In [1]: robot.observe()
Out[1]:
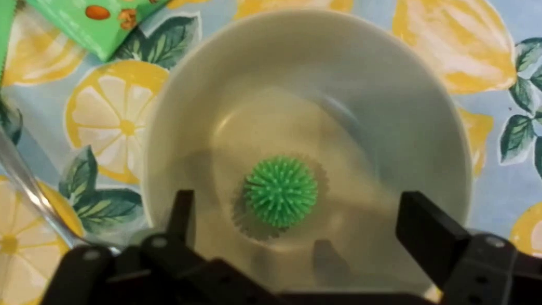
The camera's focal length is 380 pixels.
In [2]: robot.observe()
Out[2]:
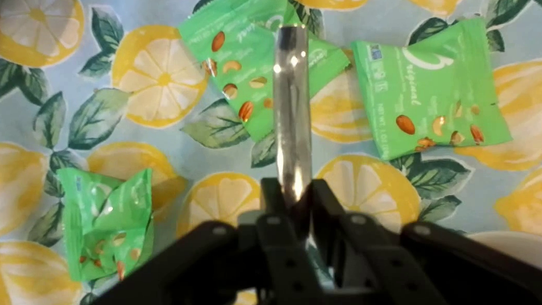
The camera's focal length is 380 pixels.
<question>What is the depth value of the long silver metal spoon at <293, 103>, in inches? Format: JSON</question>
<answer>{"answer_in": 6.3}</answer>
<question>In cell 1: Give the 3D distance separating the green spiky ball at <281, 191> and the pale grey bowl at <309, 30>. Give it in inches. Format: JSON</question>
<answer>{"answer_in": 3.2}</answer>
